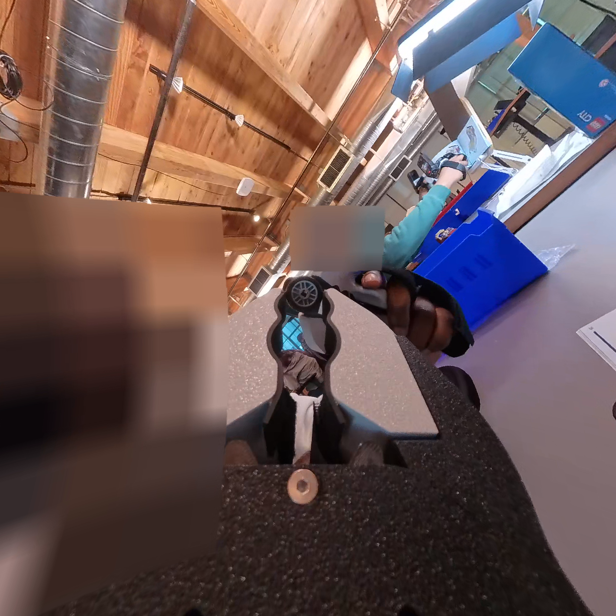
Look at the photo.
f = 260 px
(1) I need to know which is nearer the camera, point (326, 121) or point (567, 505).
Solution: Point (567, 505).
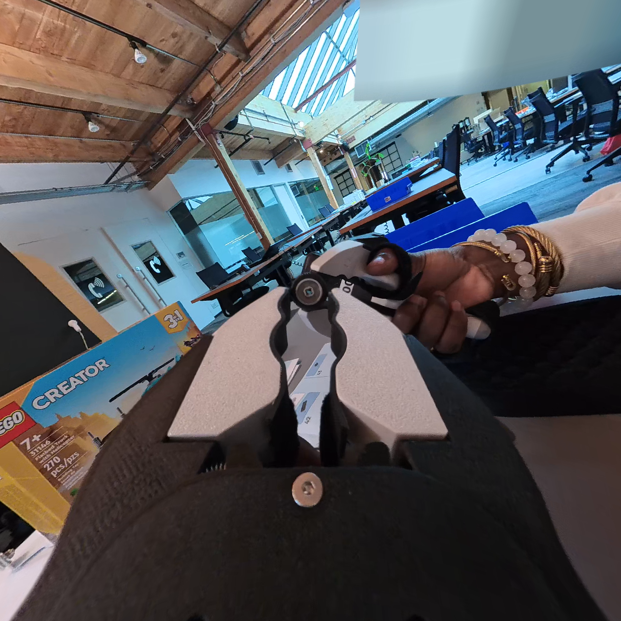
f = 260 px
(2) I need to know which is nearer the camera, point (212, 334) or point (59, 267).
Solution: Point (212, 334).
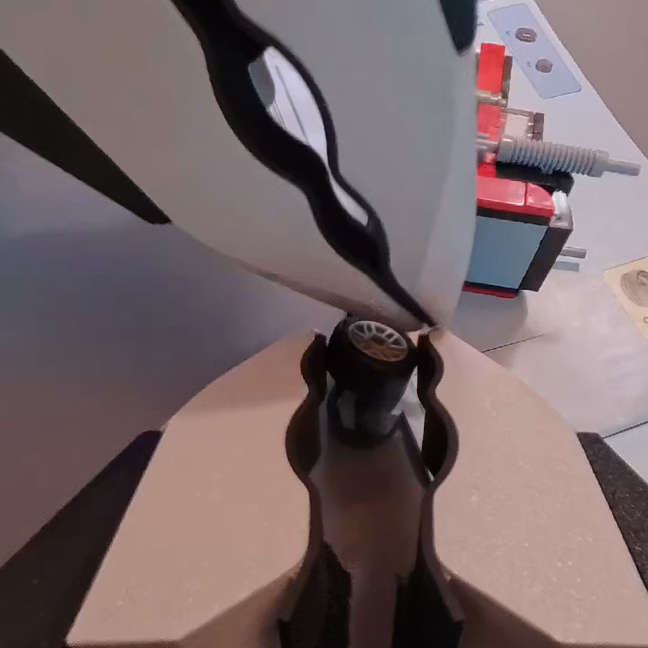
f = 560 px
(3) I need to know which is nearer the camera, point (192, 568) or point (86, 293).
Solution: Point (192, 568).
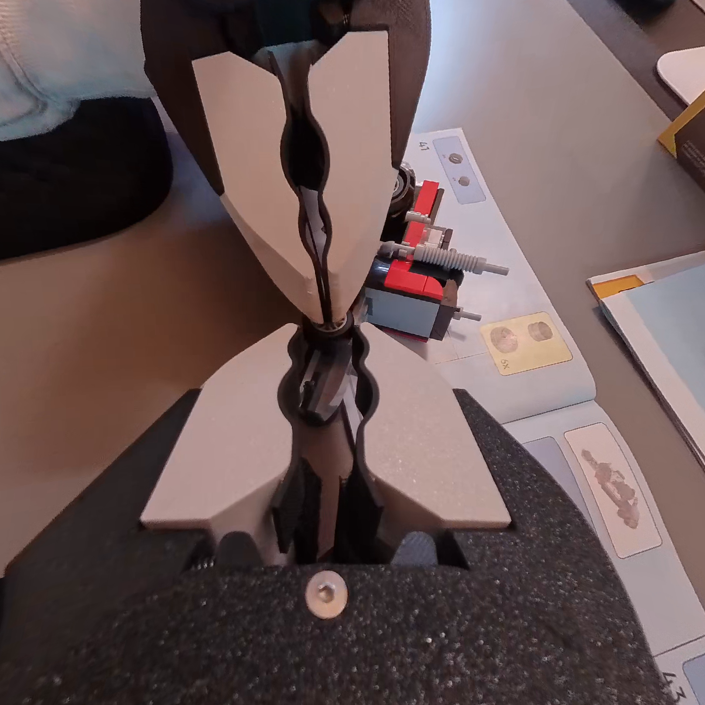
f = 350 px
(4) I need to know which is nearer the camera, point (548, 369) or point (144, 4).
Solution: Point (144, 4).
